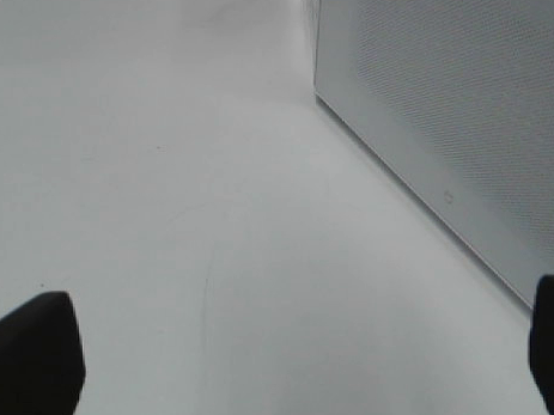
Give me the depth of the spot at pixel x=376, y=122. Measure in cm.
That's 47 cm.

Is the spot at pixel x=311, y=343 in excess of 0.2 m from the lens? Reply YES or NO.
YES

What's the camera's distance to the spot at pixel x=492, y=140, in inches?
Depth: 14 in.

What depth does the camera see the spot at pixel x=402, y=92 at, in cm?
Estimated at 42 cm.

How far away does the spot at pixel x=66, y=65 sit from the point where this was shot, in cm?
Depth: 58 cm.

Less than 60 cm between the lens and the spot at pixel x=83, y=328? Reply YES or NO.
YES

